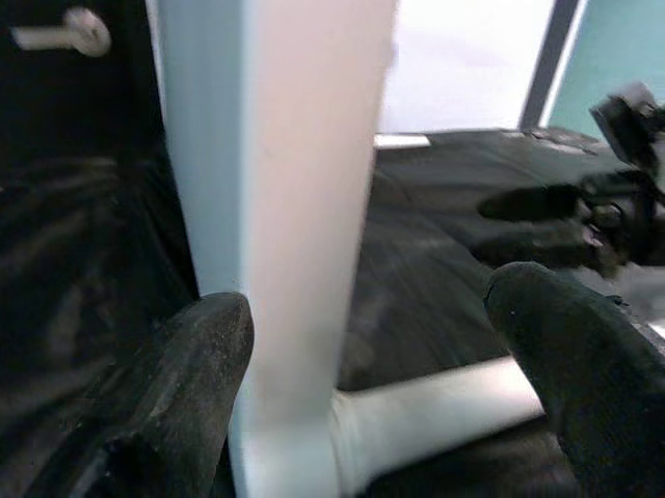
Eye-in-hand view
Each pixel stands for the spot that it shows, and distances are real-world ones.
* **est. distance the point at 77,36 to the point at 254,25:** 661 millimetres
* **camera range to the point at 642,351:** 64 millimetres
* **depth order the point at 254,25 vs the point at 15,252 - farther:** the point at 15,252
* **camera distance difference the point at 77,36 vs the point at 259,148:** 483 millimetres
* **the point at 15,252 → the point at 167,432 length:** 400 millimetres
